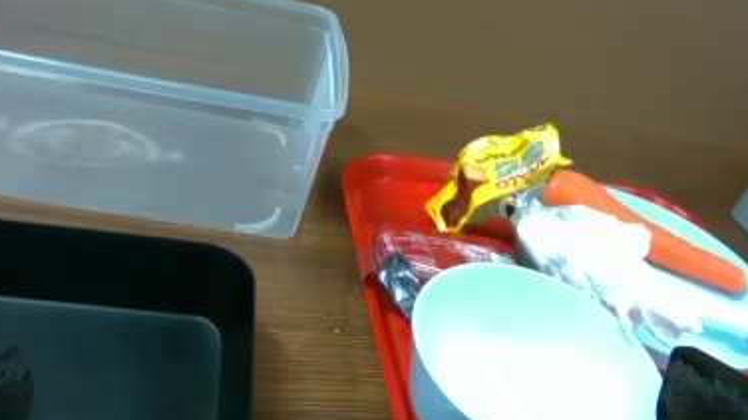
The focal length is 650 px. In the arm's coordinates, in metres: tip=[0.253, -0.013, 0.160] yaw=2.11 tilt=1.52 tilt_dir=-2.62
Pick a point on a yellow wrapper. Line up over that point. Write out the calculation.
Yellow wrapper: pixel (504, 166)
Spot straight below the gripper: below the picture
Error right in the picture ≈ 0.120 m
Error up in the picture ≈ 0.276 m
Picture right, in the arm's axes = (cos(yaw), sin(yaw)) = (cos(2.11), sin(2.11)) = (-0.513, 0.858)
Picture up, in the arm's axes = (-sin(yaw), cos(yaw)) = (-0.858, -0.513)
Move = error right · picture right + error up · picture up = 0.120 · (-0.513, 0.858) + 0.276 · (-0.858, -0.513) = (-0.298, -0.039) m
Target = tip + move = (0.253, -0.013) + (-0.298, -0.039) = (-0.045, -0.052) m
Distance to move = √((-0.298)² + (-0.039)²) = 0.301 m
Already lined up (within 0.02 m)? 0.301 ≥ 0.02, so no
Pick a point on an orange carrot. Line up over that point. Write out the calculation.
Orange carrot: pixel (681, 257)
Spot straight below the gripper: below the picture
Error right in the picture ≈ 0.276 m
Error up in the picture ≈ 0.295 m
Picture right, in the arm's axes = (cos(yaw), sin(yaw)) = (cos(2.11), sin(2.11)) = (-0.513, 0.858)
Picture up, in the arm's axes = (-sin(yaw), cos(yaw)) = (-0.858, -0.513)
Move = error right · picture right + error up · picture up = 0.276 · (-0.513, 0.858) + 0.295 · (-0.858, -0.513) = (-0.395, 0.085) m
Target = tip + move = (0.253, -0.013) + (-0.395, 0.085) = (-0.142, 0.072) m
Distance to move = √((-0.395)² + 0.085²) = 0.404 m
Already lined up (within 0.02 m)? 0.404 ≥ 0.02, so no
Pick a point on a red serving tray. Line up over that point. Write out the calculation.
Red serving tray: pixel (394, 182)
Spot straight below the gripper: below the picture
Error right in the picture ≈ 0.073 m
Error up in the picture ≈ 0.349 m
Picture right, in the arm's axes = (cos(yaw), sin(yaw)) = (cos(2.11), sin(2.11)) = (-0.513, 0.858)
Picture up, in the arm's axes = (-sin(yaw), cos(yaw)) = (-0.858, -0.513)
Move = error right · picture right + error up · picture up = 0.073 · (-0.513, 0.858) + 0.349 · (-0.858, -0.513) = (-0.337, -0.116) m
Target = tip + move = (0.253, -0.013) + (-0.337, -0.116) = (-0.084, -0.129) m
Distance to move = √((-0.337)² + (-0.116)²) = 0.356 m
Already lined up (within 0.02 m)? 0.356 ≥ 0.02, so no
